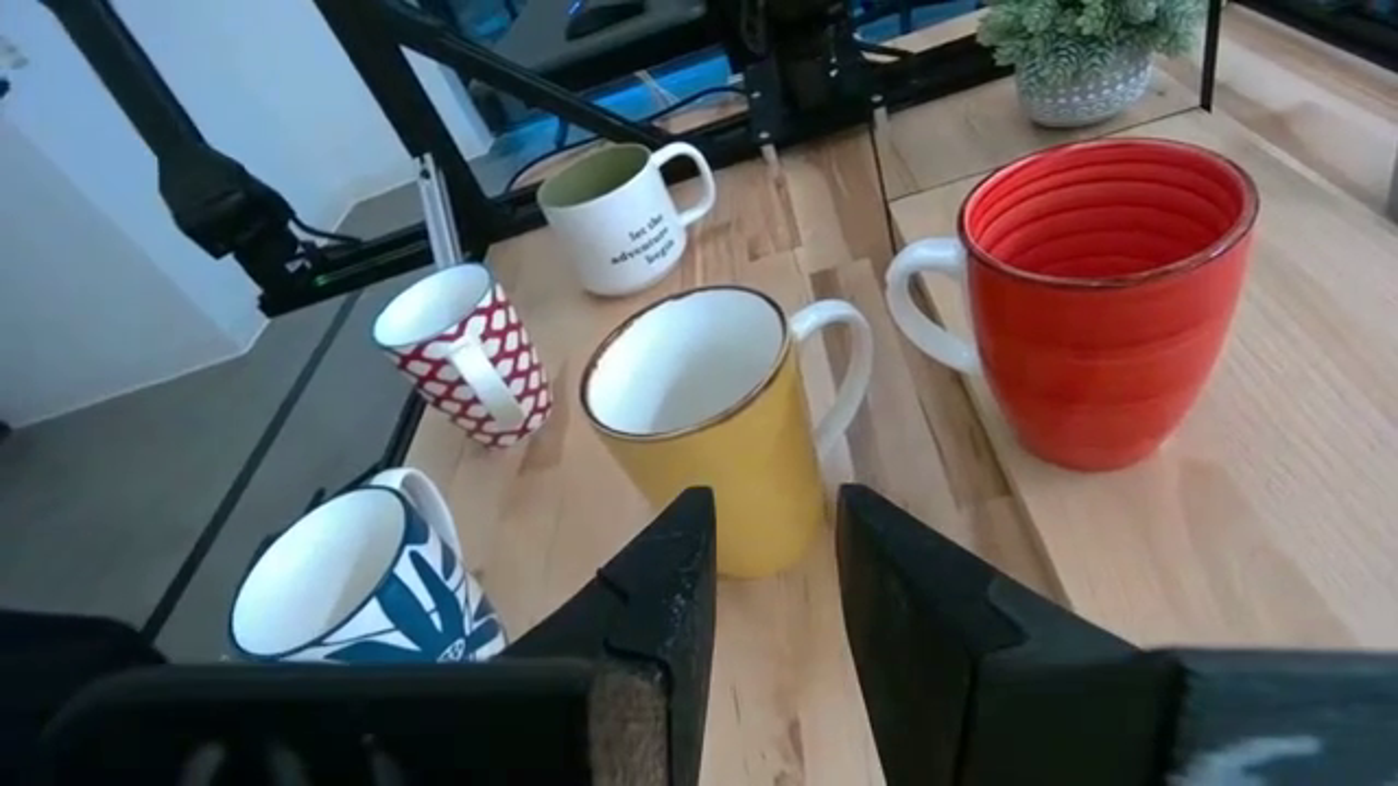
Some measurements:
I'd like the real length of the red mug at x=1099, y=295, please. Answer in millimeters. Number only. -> 123
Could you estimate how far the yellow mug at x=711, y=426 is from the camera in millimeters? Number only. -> 267
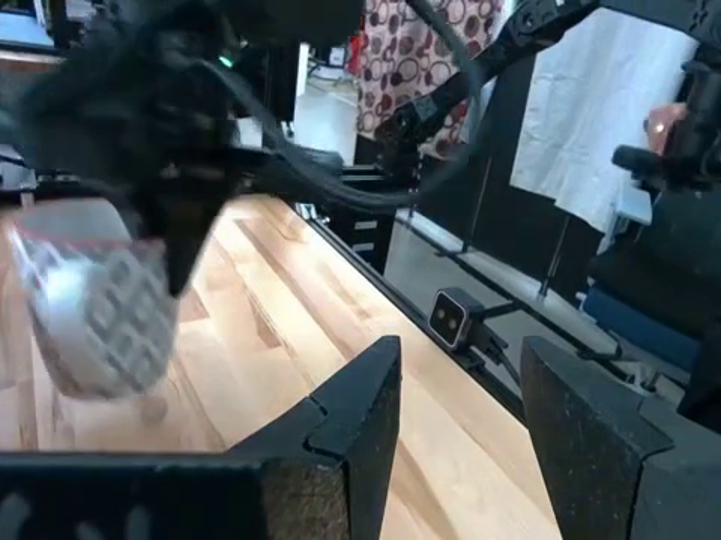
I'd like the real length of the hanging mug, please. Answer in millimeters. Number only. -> 115
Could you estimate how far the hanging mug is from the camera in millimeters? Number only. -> 245
